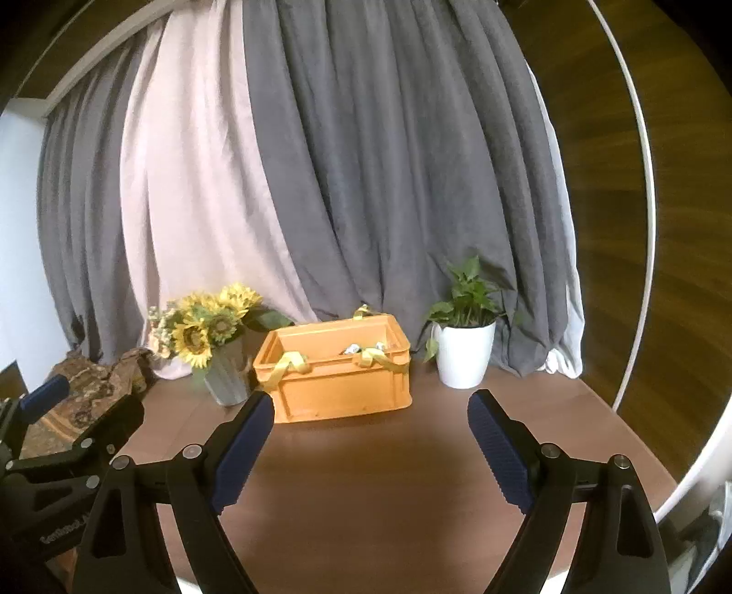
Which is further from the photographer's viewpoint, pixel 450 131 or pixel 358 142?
pixel 358 142

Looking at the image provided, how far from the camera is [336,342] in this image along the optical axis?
0.658 m

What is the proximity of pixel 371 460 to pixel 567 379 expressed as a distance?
493 millimetres

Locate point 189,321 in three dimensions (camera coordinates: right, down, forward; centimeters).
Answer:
(-33.7, 1.4, 44.9)

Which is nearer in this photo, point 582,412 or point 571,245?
point 582,412

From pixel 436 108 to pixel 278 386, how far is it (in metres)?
0.675

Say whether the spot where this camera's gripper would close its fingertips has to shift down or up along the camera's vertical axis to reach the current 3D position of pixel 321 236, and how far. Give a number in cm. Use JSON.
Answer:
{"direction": "up", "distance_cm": 20.8}

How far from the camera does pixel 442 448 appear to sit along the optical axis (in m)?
0.433

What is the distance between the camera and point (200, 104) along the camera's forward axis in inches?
18.50

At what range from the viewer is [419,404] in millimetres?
558

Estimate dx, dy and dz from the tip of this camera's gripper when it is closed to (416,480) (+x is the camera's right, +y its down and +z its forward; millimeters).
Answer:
(70, 219, 243)

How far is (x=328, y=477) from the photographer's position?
0.393 metres

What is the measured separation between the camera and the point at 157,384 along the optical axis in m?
0.673

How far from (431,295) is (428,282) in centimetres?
3.7

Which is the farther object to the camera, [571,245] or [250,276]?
[250,276]

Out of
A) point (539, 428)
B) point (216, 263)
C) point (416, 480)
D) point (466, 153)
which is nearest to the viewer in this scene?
point (416, 480)

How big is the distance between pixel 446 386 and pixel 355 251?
0.371m

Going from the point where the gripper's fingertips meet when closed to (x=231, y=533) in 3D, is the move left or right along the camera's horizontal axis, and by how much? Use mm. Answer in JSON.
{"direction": "left", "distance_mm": 201}

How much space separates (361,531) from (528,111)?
0.804 m

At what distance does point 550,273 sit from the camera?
0.505 meters

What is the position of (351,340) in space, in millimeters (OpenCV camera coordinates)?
(-44, 62, 661)

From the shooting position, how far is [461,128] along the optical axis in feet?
1.553

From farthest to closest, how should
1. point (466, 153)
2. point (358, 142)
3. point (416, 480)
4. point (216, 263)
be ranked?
point (216, 263) → point (358, 142) → point (466, 153) → point (416, 480)

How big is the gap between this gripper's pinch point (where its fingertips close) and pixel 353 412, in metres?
0.435

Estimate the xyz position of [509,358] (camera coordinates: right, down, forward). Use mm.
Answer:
(344, 112, 630)

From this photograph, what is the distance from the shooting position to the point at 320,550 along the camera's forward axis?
0.870 ft

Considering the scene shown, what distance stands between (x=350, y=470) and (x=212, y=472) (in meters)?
0.402
